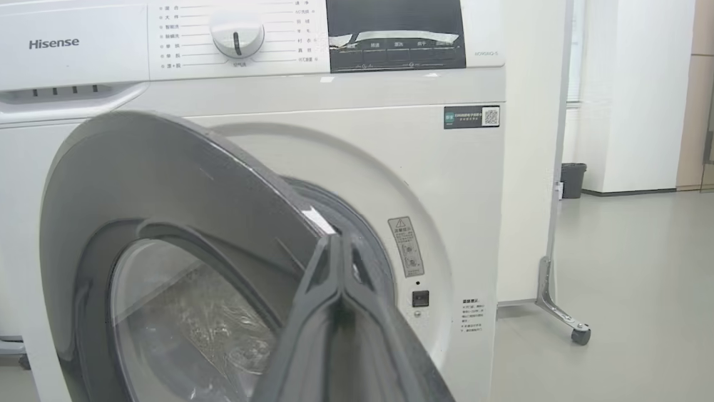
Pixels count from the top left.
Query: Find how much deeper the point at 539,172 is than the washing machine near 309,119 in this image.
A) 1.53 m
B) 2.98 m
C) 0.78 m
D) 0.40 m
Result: C
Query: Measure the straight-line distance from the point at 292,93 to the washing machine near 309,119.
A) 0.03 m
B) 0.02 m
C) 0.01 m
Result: A
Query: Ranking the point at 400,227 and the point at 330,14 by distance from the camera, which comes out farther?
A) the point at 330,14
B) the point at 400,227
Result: B
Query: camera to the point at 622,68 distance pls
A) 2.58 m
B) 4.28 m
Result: A
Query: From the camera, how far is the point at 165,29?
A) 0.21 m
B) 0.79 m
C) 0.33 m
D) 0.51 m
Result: C
